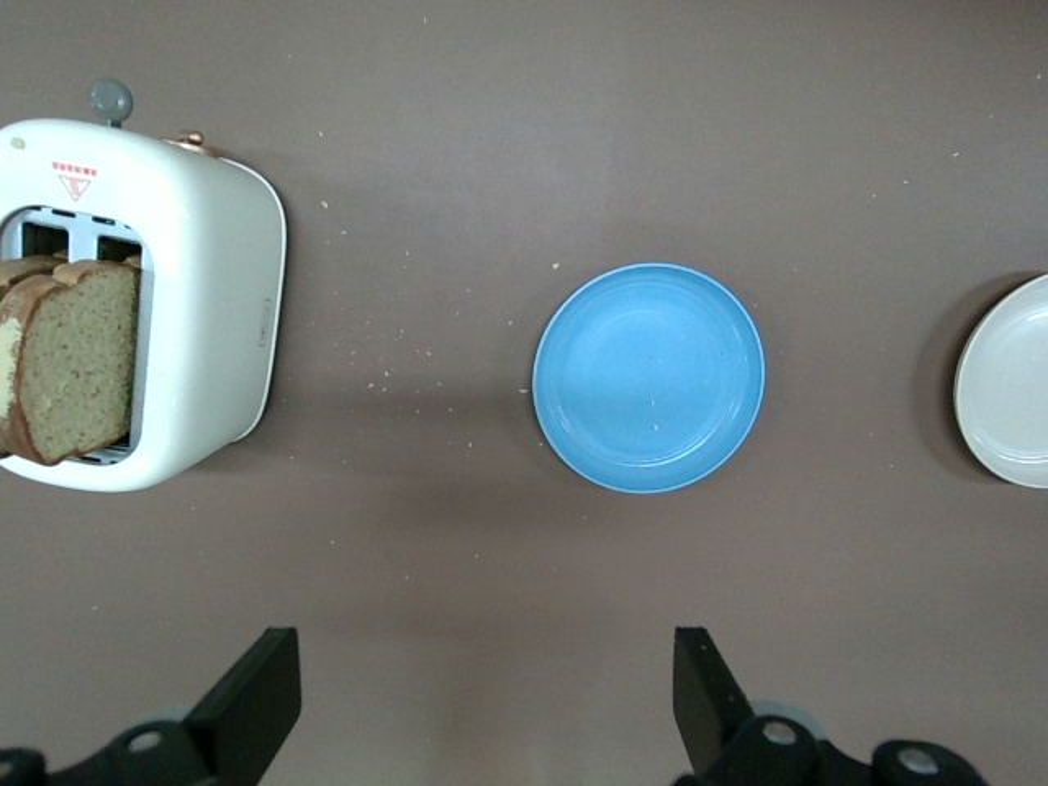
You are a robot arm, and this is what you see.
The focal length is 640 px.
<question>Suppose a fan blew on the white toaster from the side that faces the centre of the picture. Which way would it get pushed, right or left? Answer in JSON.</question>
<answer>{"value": "left"}</answer>
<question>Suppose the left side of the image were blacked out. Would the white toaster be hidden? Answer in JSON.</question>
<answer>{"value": "yes"}</answer>
